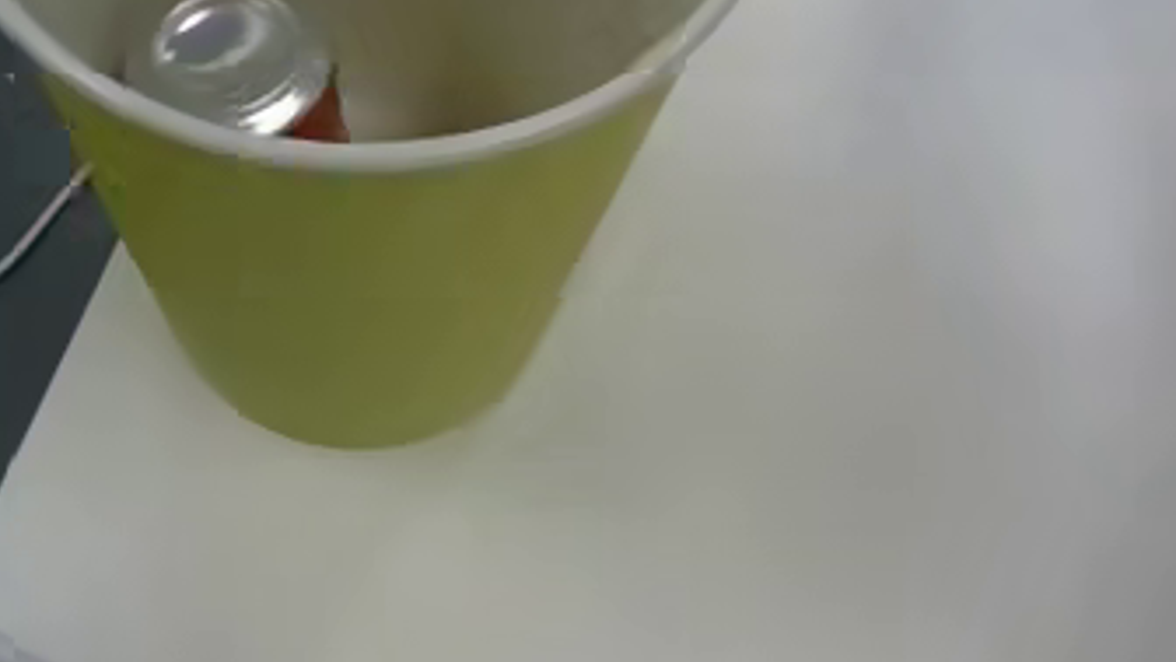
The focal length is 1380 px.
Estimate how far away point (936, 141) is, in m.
0.584
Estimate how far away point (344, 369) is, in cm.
43.6
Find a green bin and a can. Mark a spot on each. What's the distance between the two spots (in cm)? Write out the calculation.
Green bin: at (390, 295), depth ≈ 37.5 cm
Can: at (239, 61), depth ≈ 37.1 cm
Difference in the image plane ≈ 7.5 cm
Depth difference = 37.5 - 37.1 = 0.4 cm
Distance = √(difference in the image plane² + depth difference²) = √(7.5² + 0.4²) = 7.5 cm
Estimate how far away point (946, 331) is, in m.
0.554
